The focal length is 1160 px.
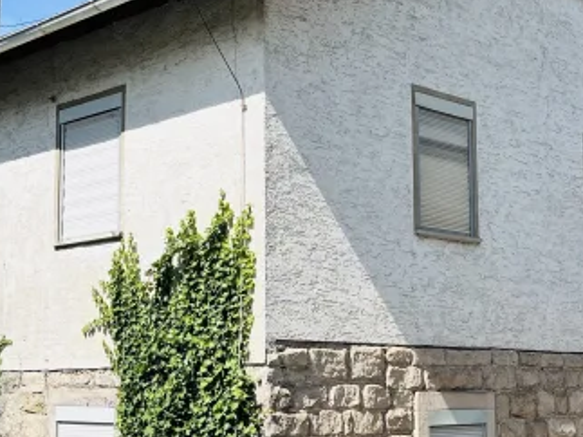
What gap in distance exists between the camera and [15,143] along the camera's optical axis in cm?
1218

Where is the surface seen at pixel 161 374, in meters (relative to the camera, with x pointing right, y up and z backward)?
(-1.13, -1.35, -10.03)

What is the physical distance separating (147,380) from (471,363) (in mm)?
3185

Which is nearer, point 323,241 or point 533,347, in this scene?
point 323,241

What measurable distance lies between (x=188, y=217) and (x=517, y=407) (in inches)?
158

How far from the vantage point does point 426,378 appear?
10705 millimetres

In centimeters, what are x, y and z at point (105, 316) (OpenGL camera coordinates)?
(-171, -90, -1064)

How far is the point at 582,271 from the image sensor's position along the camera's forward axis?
12854 mm

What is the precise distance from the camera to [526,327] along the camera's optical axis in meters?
12.0

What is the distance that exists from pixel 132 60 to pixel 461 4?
3386 millimetres

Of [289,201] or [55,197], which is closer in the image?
[289,201]

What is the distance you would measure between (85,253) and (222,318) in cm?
208

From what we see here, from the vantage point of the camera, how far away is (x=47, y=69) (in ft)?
39.0

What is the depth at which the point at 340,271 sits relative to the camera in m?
10.1

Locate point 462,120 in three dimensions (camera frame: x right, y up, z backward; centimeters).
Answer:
(171, 98, -1162)

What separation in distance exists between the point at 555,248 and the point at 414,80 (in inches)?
107

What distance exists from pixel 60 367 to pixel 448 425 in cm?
375

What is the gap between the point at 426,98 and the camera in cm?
1125

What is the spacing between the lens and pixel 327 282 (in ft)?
32.6

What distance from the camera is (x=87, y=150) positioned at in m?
11.3
